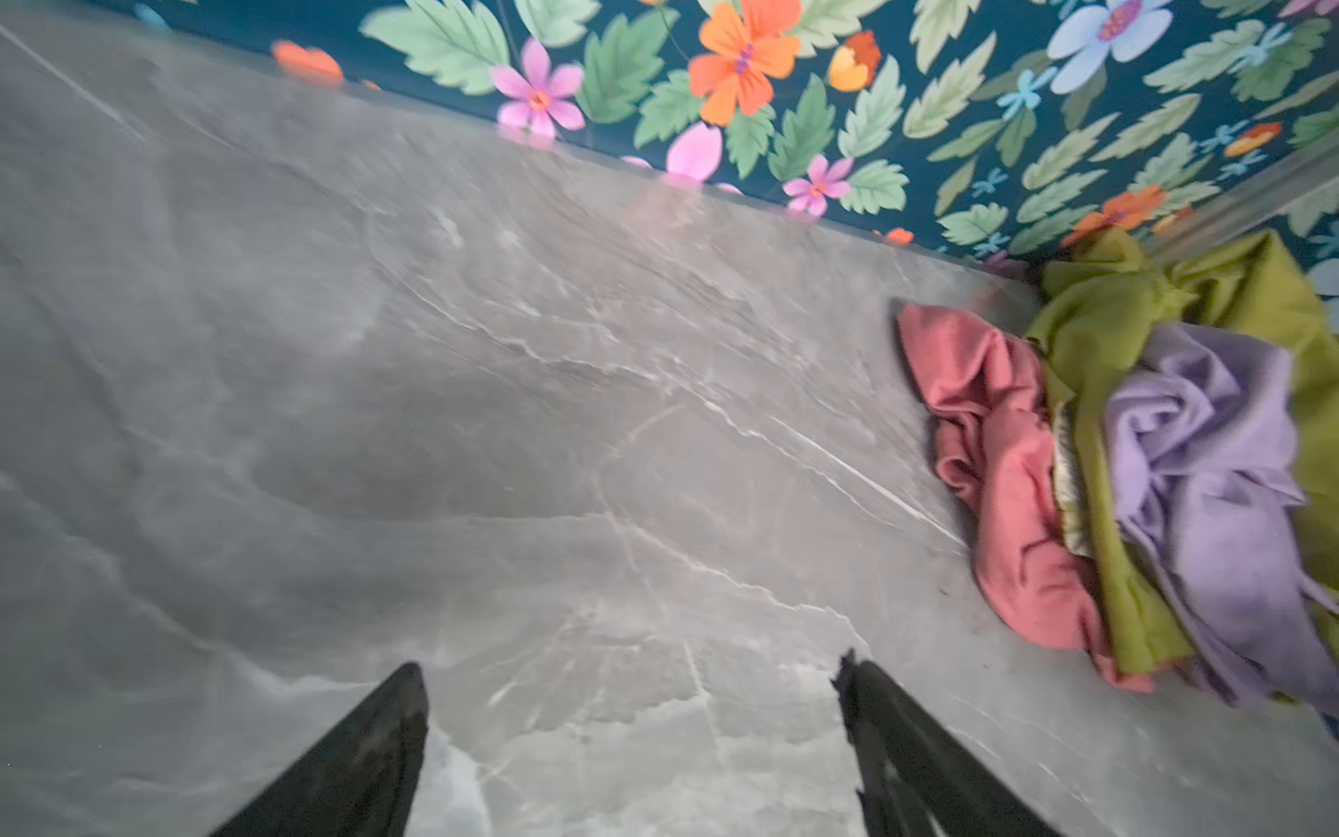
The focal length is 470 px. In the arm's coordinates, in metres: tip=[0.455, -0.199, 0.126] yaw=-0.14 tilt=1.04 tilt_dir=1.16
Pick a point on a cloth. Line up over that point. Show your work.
Cloth: at (973, 367)
Going straight down, the gripper lands at: (523, 701)
Gap right in the picture ≈ 0.292 m
Gap up in the picture ≈ 0.194 m
Picture right, in the arm's axes = (cos(yaw), sin(yaw)) = (cos(-0.14), sin(-0.14)) = (0.990, -0.140)
Picture up, in the arm's axes = (-sin(yaw), cos(yaw)) = (0.140, 0.990)
Move = gap right · picture right + gap up · picture up = 0.292 · (0.990, -0.140) + 0.194 · (0.140, 0.990) = (0.316, 0.151) m
New position = tip + move = (0.455, -0.199) + (0.316, 0.151) = (0.771, -0.048) m
Distance to move = √(0.316² + 0.151²) = 0.350 m
Lined up to begin with (within 0.02 m)? 0.350 ≥ 0.02, so no
